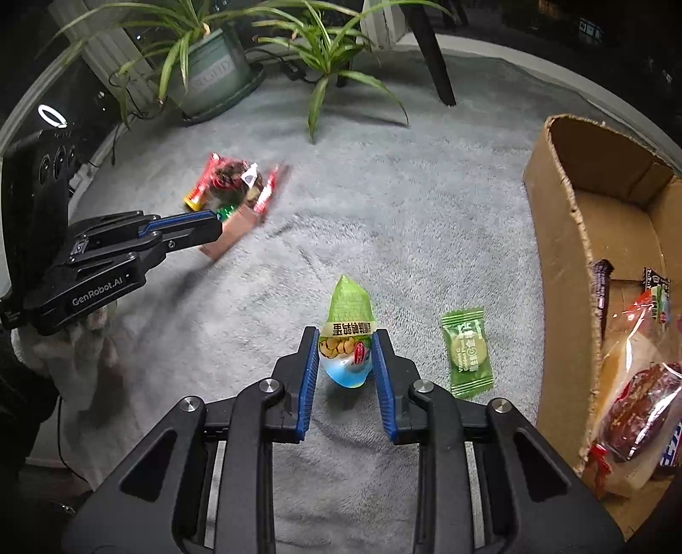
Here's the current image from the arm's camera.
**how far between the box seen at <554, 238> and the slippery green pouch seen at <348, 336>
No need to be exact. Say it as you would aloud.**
one hundred nineteen millimetres

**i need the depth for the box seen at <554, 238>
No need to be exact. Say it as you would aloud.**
one hundred five millimetres

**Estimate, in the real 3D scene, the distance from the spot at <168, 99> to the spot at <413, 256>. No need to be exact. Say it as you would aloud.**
six hundred ninety-four millimetres

